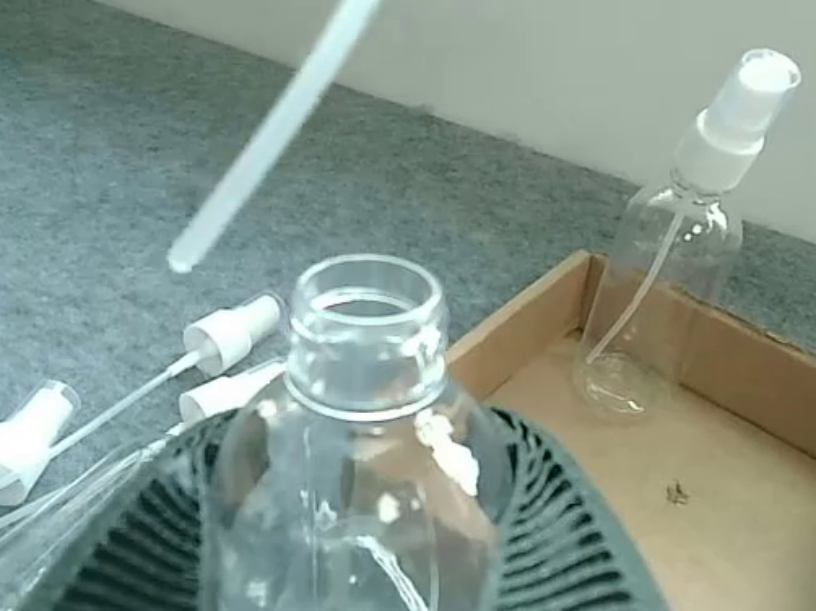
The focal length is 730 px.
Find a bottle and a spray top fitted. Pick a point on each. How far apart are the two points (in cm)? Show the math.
Bottle: pixel (678, 239), depth ≈ 25.1 cm
Spray top fitted: pixel (716, 156), depth ≈ 22.9 cm
Offset in the image plane ≈ 2.5 cm
Depth offset = 25.1 - 22.9 = 2.2 cm
Distance = sqrt(offset in the image plane^2 + depth offset^2) = sqrt(2.5^2 + 2.2^2) = 3.3 cm
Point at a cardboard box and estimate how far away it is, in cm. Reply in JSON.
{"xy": [772, 554], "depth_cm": 25.1}
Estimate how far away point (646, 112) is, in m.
0.435
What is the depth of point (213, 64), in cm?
53.4
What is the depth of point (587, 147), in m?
0.464
